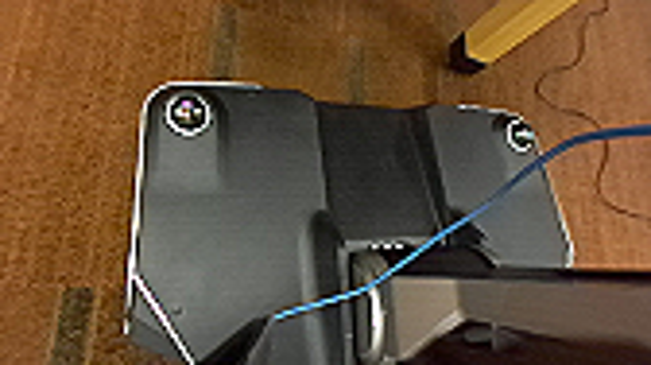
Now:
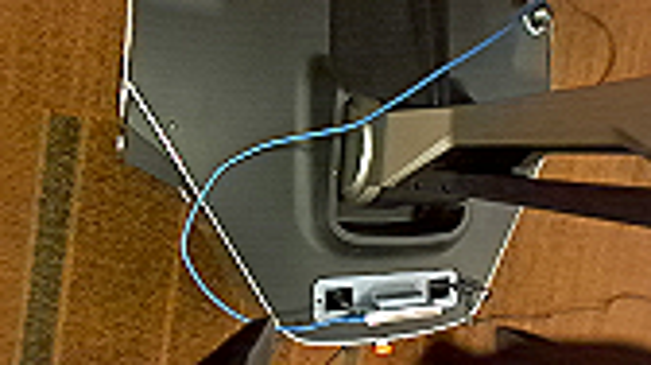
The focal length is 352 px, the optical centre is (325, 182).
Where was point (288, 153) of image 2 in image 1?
[298, 322]
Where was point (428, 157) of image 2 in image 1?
[440, 332]
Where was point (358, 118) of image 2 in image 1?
[362, 283]
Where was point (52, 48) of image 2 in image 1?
[71, 225]
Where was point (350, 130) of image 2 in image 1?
[355, 296]
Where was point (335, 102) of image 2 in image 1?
[338, 259]
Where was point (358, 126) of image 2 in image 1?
[362, 293]
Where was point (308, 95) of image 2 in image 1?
[311, 254]
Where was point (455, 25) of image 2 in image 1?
[445, 158]
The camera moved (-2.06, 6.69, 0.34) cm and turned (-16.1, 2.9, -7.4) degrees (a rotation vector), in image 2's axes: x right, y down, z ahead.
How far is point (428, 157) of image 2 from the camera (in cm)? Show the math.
Match in image 1: (440, 332)
Lens distortion: small
With the camera's turn undone = (440, 332) rotated by (16.1, -2.9, 7.4) degrees = (400, 235)
Parallax in y = 235 - 157 = 78 px
Pixels from centre = 235 - 182 = 53 px
Depth = (focal length × move down - pixels from centre × move ahead) / parallax = (352 × 6.69 - 53 × 0.34) / 78 = (2354.88 - 18.02) / 78 = 2336.86 / 78 = 30.0 cm
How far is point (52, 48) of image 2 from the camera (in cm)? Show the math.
Match in image 1: (71, 225)
Lens distortion: small
With the camera's turn undone = (71, 225) rotated by (16.1, -2.9, 7.4) degrees = (41, 89)
Parallax in y = 89 - 48 = 41 px
Pixels from centre = 89 - 182 = -93 px
Depth = (focal length × move down - pixels from centre × move ahead) / parallax = (352 × 6.69 - (-93) × 0.34) / 41 = (2354.88 - (-31.62)) / 41 = 2386.5 / 41 = 58.2 cm
